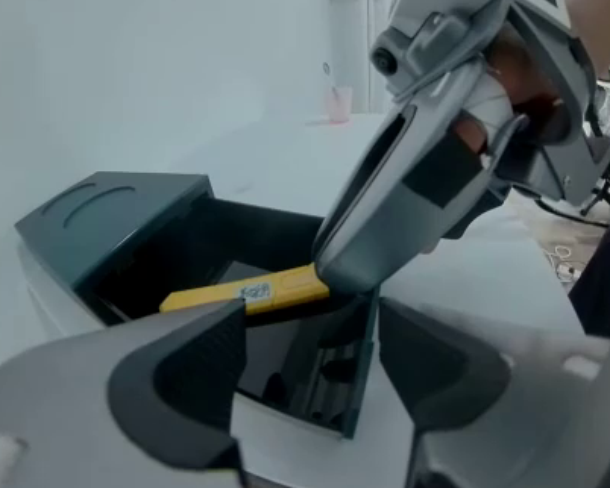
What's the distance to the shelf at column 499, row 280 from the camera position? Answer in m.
Can't see any shelf

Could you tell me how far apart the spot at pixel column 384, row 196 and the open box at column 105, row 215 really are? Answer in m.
0.19 m

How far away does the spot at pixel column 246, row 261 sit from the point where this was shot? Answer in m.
0.20 m

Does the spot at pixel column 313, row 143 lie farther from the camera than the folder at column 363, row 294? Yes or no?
Not in view

